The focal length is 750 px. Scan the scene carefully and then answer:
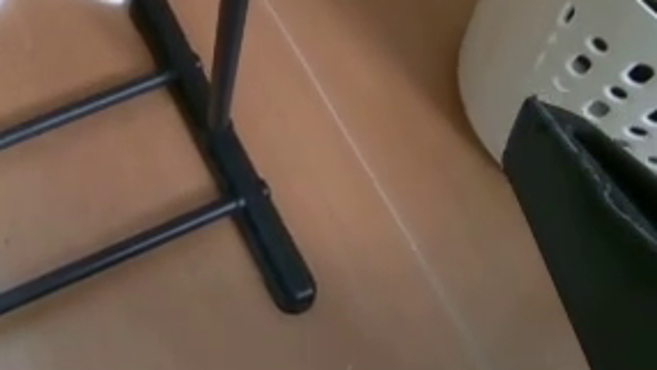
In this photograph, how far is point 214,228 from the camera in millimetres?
733

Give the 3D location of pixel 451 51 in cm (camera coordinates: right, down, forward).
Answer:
(13.2, -15.0, 87.6)

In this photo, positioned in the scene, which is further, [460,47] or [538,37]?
[460,47]

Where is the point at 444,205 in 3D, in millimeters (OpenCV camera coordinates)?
(112, 20, 799)

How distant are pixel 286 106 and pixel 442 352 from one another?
0.951 ft

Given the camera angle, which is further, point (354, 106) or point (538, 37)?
point (354, 106)

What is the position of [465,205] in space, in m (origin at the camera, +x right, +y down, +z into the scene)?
(0.133, 0.020, 0.804)

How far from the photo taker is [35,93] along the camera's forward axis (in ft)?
2.45

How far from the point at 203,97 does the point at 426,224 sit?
257 millimetres

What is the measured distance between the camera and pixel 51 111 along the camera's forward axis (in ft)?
2.43

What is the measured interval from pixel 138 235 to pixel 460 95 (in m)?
0.38

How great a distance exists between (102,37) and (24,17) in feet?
0.30

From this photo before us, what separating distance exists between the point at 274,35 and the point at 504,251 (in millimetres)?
330

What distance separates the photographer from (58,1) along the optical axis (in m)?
0.79

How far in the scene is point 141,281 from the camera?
2.294 ft

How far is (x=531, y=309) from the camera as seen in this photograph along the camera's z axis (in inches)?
30.50

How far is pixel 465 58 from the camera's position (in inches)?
32.11

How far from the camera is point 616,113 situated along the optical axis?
0.62 m

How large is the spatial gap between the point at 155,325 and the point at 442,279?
0.924ft

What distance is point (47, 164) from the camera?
0.72m
